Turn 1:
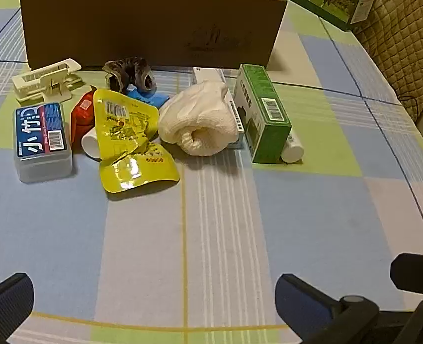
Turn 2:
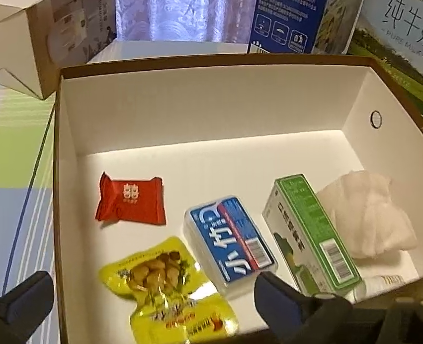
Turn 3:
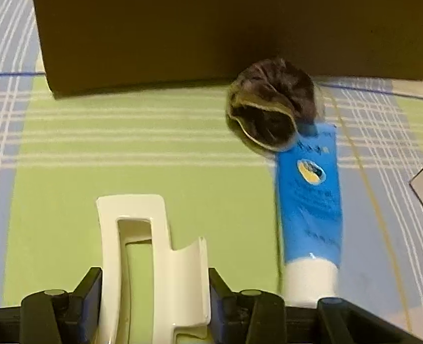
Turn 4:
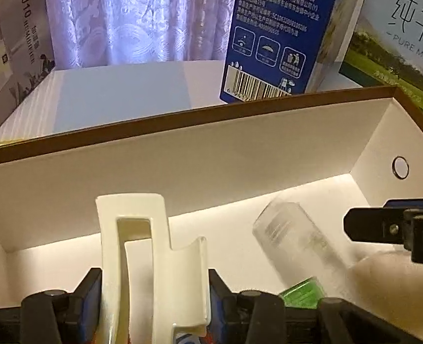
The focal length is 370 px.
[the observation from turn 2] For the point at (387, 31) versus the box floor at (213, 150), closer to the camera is the box floor at (213, 150).
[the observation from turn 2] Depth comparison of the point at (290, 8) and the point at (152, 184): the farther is the point at (290, 8).
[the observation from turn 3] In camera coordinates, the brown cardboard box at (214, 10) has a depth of 19.7 cm.
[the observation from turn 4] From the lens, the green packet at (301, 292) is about 22.5 cm away.
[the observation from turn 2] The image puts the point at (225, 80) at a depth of 36.3 cm.
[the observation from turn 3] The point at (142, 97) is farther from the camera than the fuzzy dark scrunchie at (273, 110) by 3.1 cm.
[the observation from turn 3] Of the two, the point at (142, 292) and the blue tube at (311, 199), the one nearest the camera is the point at (142, 292).
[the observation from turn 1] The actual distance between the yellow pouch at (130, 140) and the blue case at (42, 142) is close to 8.6 cm.
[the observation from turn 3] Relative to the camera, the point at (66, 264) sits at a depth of 16.6 cm.
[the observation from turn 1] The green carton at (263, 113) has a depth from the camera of 38.2 cm.
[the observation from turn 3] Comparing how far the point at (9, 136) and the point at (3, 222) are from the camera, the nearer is the point at (3, 222).
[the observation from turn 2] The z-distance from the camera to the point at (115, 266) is 30.1 cm.
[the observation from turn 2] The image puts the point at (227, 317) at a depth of 28.9 cm.
